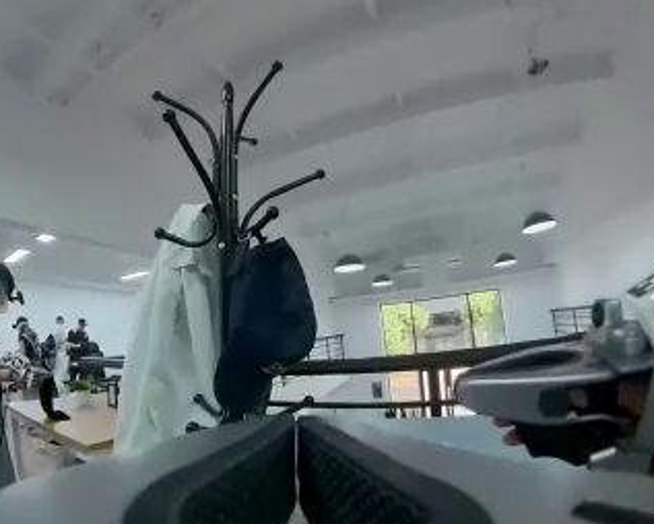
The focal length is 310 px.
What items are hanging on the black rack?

A pale garment and a dark navy item

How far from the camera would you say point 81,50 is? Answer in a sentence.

Its depth is about 175.6 centimeters.

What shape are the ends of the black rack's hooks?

Small round knobs

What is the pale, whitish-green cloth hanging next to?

A dark navy item

